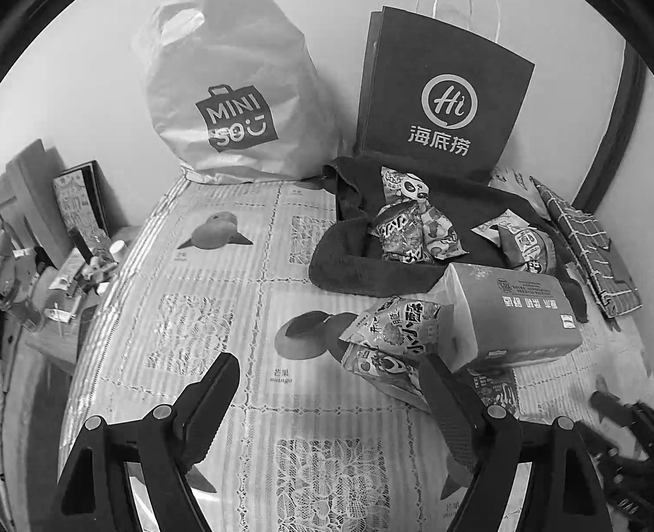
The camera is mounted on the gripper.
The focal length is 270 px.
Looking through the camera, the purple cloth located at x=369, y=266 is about 22.9 cm away.
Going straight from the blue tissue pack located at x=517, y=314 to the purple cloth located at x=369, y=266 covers 13.6 cm.
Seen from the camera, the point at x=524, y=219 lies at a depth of 34.7 cm.
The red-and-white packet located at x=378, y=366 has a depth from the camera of 18.1 cm.
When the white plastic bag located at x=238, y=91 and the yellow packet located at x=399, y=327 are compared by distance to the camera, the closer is the yellow packet.
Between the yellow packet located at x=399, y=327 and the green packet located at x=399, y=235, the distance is 9.7 cm.
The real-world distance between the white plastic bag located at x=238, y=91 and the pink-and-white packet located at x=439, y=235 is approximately 27.9 cm.
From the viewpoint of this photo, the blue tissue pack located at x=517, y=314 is 17.7 cm away.
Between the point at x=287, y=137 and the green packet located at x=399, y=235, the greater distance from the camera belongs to the point at x=287, y=137.
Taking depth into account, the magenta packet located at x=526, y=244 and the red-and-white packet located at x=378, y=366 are 23.0 cm apart.
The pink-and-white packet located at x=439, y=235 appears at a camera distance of 27.1 cm.
